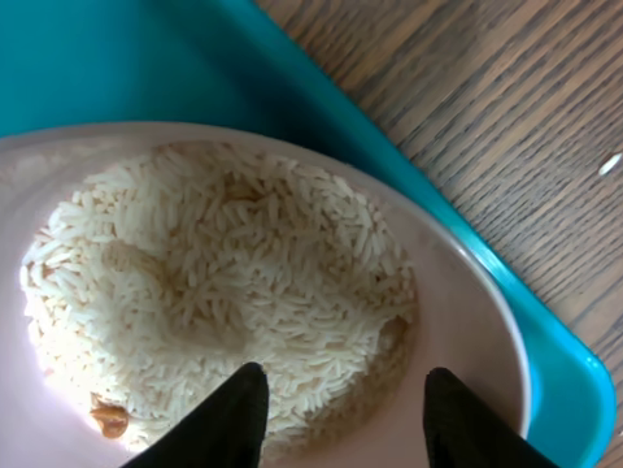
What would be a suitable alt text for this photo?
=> Two dark gripper fingers reach over a pale bowl of rice on a teal tray.
Tell me if the spot at (158, 367) is farther away than the pinkish-white bowl at (482, 312). (yes/no)
=> yes
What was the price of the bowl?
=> Can't tell from the photo
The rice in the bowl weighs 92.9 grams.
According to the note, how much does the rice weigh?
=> The rice weighs 92.9 grams.
How far does the camera sit from the teal tray at (48, 53) (centimetres)? Reply in plain English.
=> The teal tray at (48, 53) lies at roughly 9.2 cm from the camera.
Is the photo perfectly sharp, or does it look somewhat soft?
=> Somewhat soft
